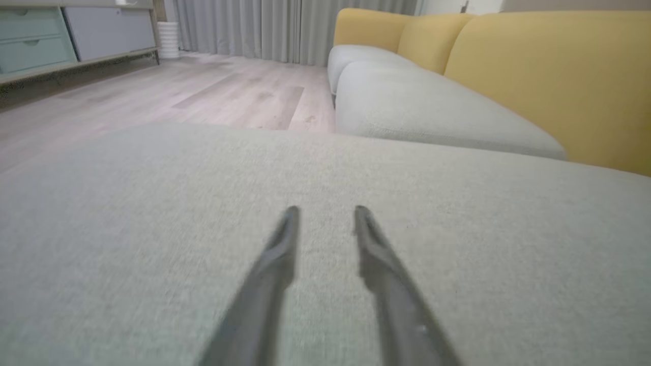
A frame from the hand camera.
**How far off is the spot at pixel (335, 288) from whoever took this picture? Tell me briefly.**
About 16.2 centimeters.

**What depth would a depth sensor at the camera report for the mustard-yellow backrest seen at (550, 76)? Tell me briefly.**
The camera is 73.8 centimeters from the mustard-yellow backrest seen at (550, 76).

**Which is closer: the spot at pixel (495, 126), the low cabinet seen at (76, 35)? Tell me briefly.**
The spot at pixel (495, 126) is in front.

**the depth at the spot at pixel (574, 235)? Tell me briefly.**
Approximately 22.4 centimeters.

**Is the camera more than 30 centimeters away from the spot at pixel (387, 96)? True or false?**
true

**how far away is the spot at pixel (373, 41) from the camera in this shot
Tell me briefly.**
Somewhere near 243.9 centimeters.

